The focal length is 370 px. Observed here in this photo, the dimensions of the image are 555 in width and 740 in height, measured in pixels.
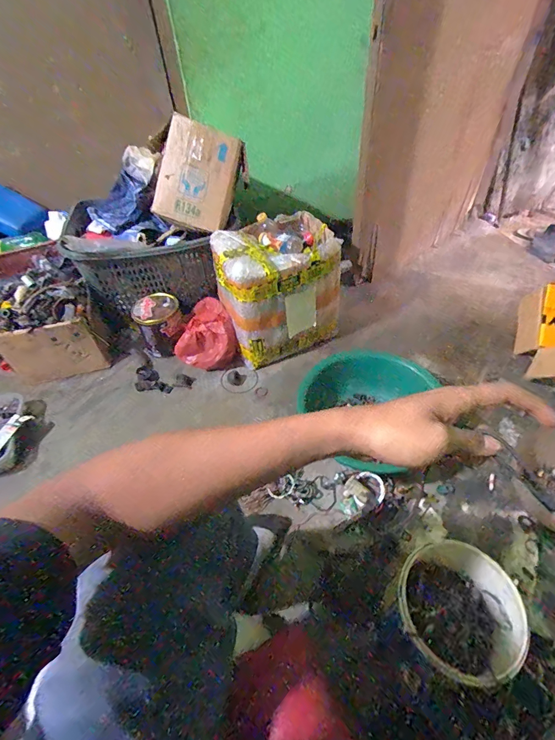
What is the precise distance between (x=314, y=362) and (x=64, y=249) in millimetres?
822

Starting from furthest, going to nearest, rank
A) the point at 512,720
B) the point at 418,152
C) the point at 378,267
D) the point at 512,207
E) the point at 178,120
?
the point at 512,207 → the point at 378,267 → the point at 418,152 → the point at 178,120 → the point at 512,720

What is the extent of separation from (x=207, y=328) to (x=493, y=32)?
48.01 inches

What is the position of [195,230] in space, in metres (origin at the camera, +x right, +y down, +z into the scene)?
(-0.242, -0.414, 1.088)

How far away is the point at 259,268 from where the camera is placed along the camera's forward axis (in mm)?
940

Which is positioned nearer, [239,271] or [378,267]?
[239,271]

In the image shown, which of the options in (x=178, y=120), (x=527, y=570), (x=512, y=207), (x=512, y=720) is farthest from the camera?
(x=512, y=207)

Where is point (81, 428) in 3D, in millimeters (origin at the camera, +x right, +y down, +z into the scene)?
(-575, 172, 1079)

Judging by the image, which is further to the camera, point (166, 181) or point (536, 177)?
point (536, 177)

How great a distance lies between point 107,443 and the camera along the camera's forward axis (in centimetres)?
110.5

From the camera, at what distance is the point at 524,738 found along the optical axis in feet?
1.889

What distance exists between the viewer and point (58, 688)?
0.342 metres

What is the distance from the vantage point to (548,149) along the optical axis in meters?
1.610

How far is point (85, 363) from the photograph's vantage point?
1.161m

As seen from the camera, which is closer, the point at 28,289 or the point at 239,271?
the point at 239,271

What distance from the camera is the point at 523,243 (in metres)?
1.529

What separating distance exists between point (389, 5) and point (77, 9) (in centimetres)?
72.4

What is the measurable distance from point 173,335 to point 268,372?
339mm

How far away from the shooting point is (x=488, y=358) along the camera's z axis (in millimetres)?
1141

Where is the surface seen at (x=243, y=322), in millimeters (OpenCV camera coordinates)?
(-95, -130, 1019)

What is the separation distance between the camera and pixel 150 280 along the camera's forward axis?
3.814 ft

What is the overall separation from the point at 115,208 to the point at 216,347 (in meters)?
0.605

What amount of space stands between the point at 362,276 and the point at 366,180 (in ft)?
1.084
